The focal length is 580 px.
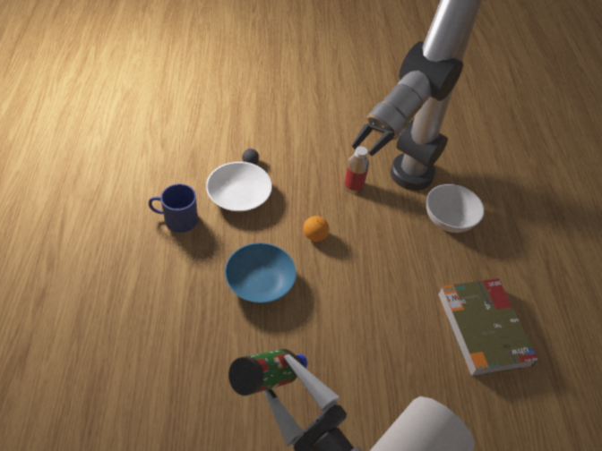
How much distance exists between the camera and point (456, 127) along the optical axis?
178.4 centimetres

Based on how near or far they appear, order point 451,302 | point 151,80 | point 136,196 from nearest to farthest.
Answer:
1. point 451,302
2. point 136,196
3. point 151,80

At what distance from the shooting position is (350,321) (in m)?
1.34

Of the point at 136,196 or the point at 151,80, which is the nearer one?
the point at 136,196

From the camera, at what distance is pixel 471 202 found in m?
1.55

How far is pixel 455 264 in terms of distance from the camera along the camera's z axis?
1.47 metres

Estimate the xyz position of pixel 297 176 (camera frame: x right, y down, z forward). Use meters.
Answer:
(-0.009, -0.135, 1.609)

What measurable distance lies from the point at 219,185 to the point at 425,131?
0.55m

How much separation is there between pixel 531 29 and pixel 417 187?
975mm

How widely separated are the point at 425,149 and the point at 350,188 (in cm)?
21.9

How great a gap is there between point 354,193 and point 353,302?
13.32 inches

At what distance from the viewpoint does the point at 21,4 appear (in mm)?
2023

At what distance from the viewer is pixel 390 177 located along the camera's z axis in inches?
64.30

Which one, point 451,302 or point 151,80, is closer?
point 451,302

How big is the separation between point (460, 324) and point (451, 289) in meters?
0.09

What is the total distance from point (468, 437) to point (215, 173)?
986 millimetres

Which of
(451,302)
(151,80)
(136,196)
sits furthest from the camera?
(151,80)

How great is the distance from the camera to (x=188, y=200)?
1484mm

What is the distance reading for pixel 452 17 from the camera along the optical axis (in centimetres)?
115.9

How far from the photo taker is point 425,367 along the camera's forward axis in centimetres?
128.6

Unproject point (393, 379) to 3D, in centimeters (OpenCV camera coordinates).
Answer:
(20.0, 33.3, 126.2)

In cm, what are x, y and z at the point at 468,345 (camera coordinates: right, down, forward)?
(36.5, 26.4, 128.7)
